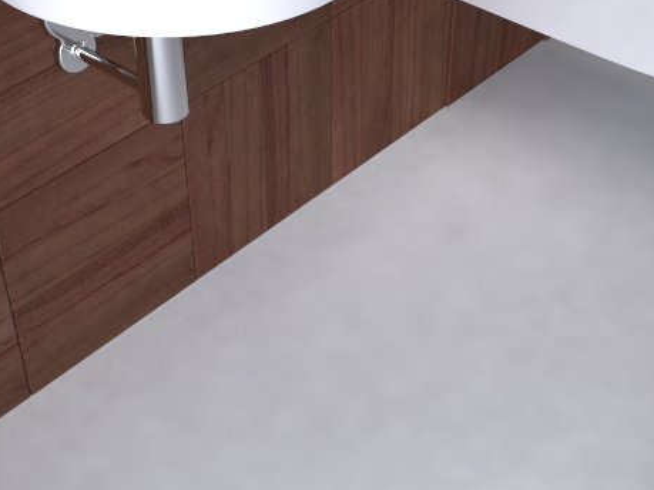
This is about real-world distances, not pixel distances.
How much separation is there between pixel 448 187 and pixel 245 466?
0.68 metres

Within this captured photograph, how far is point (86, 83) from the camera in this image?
1.58 m

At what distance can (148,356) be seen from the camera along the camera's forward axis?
71.5 inches

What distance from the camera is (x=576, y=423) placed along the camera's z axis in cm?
171

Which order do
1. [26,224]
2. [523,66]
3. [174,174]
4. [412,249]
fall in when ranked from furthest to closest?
[523,66] > [412,249] > [174,174] > [26,224]

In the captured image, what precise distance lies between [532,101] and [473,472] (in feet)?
2.94

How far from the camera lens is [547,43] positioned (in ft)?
8.13

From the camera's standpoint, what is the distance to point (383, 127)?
7.12 feet

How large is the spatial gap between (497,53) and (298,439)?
0.98 m

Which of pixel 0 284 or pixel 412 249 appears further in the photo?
pixel 412 249

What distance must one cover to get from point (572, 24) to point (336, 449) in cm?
79

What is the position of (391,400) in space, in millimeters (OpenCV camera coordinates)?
(89, 217, 1747)

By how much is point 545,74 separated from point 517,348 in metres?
0.75

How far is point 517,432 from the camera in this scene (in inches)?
67.0

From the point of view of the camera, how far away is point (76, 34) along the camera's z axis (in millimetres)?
1517

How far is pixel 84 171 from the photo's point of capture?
5.40 feet

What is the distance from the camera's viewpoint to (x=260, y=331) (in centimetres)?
185

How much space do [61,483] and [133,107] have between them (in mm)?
494

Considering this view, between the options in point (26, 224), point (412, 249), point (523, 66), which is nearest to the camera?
point (26, 224)

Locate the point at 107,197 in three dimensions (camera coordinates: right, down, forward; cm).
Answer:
(-29, -6, 170)

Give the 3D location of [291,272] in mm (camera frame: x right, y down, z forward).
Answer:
(-54, 43, 1954)

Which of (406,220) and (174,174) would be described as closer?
(174,174)

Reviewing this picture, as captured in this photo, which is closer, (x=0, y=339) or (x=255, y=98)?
(x=0, y=339)
